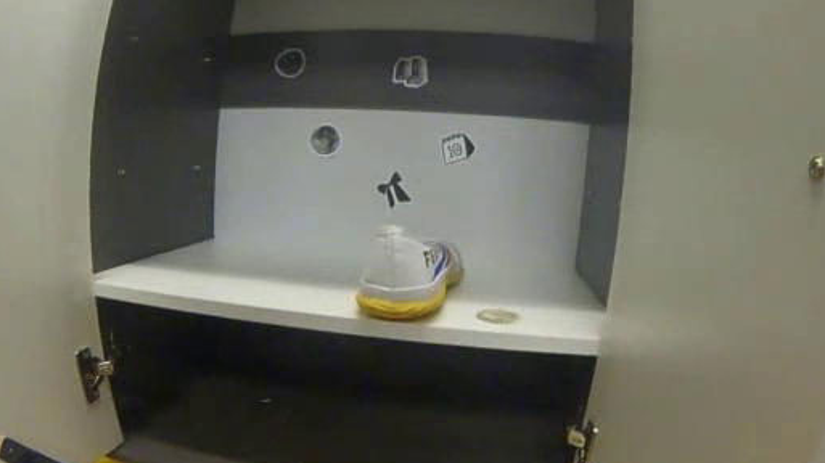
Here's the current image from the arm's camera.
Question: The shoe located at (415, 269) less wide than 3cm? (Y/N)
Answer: N

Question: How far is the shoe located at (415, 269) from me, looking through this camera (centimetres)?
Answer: 38.4cm

